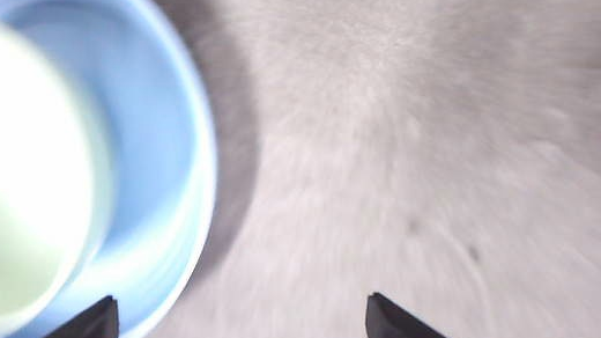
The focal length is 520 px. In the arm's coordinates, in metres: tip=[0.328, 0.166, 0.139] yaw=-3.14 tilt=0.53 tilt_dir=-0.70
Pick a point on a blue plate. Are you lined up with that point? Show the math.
Blue plate: at (101, 29)
Where the gripper would land: (345, 248)
Gap right in the image ≈ -0.116 m
Gap up in the image ≈ 0.099 m
Image right, in the arm's axes = (cos(yaw), sin(yaw)) = (cos(-3.14), sin(-3.14)) = (-1.000, -0.002)
Image up, in the arm's axes = (-sin(yaw), cos(yaw)) = (0.002, -1.000)
Move = gap right · image right + gap up · image up = -0.116 · (-1.000, -0.002) + 0.099 · (0.002, -1.000) = (0.116, -0.099) m
Target = tip + move = (0.328, 0.166) + (0.116, -0.099) = (0.444, 0.067) m
Length of the move = √(0.116² + (-0.099)²) = 0.153 m
Lined up (within 0.02 m)? 0.153 ≥ 0.02, so no
